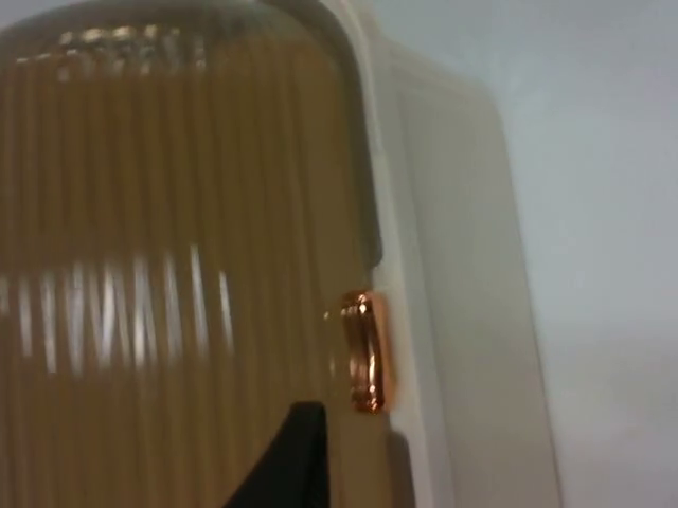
Range to the spot at (552, 53)? I need it in cm.
Answer:
33.5 cm
Range to the spot at (574, 84)? I need it in cm.
Answer:
32.6 cm
Range to the spot at (521, 468)? I need it in cm.
Answer:
32.1 cm
